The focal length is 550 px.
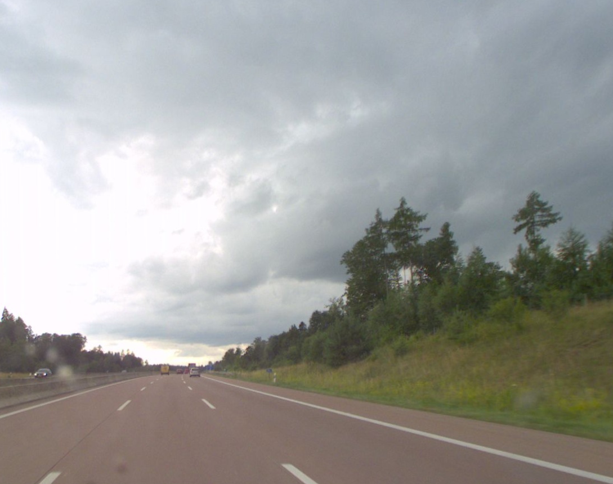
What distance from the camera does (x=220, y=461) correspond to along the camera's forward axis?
26.7 ft

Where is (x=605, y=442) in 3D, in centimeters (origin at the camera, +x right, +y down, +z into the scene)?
(549, 387, 1182)

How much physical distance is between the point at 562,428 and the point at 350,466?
743 centimetres

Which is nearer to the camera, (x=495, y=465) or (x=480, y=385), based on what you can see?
(x=495, y=465)

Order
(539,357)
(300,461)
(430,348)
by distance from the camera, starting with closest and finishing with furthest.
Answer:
(300,461)
(539,357)
(430,348)

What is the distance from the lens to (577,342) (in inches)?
978

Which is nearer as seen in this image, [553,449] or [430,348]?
[553,449]

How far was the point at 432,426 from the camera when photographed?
551 inches

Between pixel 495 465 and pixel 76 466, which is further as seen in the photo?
pixel 495 465

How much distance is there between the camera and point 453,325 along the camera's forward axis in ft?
114

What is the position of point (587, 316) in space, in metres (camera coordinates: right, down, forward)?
(11.85, 3.57, 28.44)

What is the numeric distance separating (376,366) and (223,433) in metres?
28.1

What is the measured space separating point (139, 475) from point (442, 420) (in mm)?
10497

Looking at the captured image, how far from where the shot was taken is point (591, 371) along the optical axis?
70.0 ft

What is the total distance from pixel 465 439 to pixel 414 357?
25.0m

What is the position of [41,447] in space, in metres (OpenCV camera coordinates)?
(-4.91, 3.71, 8.98)

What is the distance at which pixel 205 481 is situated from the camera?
262 inches

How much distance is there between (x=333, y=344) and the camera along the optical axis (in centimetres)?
4686

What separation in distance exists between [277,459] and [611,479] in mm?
4304

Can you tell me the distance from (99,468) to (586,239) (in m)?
40.2

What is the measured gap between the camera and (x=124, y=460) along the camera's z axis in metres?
8.05

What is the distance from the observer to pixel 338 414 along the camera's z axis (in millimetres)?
17179

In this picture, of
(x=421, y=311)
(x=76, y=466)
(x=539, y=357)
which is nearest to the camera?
(x=76, y=466)
